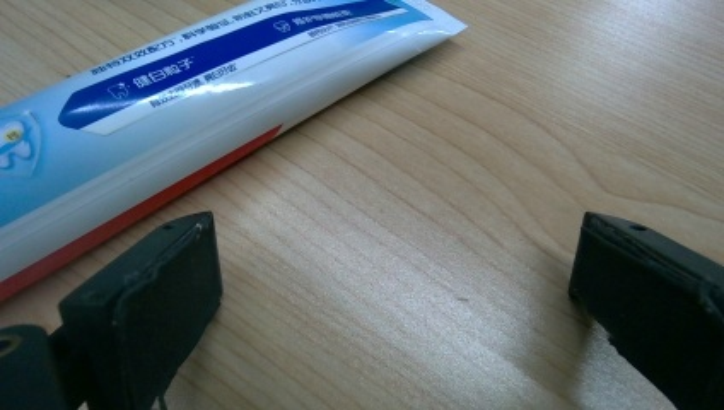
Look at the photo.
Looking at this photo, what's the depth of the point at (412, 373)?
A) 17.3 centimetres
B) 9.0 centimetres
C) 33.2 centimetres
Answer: B)
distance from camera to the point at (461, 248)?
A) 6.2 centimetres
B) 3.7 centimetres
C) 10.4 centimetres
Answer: C)
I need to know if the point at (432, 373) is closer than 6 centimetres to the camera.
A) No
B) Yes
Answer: A)
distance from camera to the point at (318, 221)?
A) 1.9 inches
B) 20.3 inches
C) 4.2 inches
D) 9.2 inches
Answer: C)
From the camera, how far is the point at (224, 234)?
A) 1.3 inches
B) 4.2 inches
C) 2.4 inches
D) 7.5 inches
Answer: B)
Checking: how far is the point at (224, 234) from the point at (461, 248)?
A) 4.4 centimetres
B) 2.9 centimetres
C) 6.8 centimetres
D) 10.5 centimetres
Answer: C)
